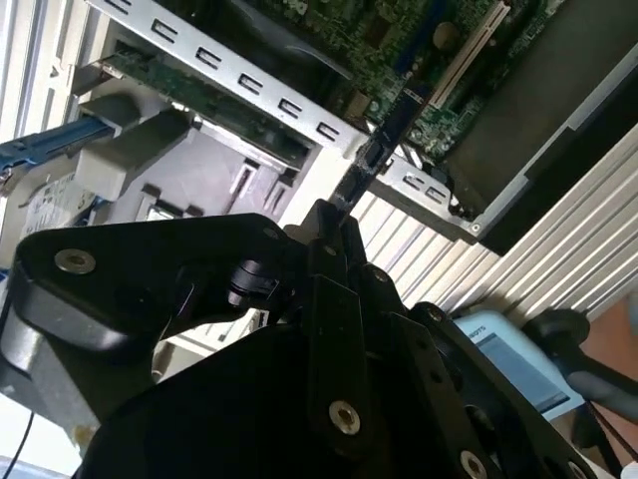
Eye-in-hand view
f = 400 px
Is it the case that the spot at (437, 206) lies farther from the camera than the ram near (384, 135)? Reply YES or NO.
YES
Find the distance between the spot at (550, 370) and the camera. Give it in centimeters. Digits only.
46.5
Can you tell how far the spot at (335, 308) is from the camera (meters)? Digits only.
0.088
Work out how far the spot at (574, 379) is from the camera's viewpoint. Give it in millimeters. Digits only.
431
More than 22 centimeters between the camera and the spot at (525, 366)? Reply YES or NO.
YES
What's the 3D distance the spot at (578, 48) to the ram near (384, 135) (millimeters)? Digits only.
211
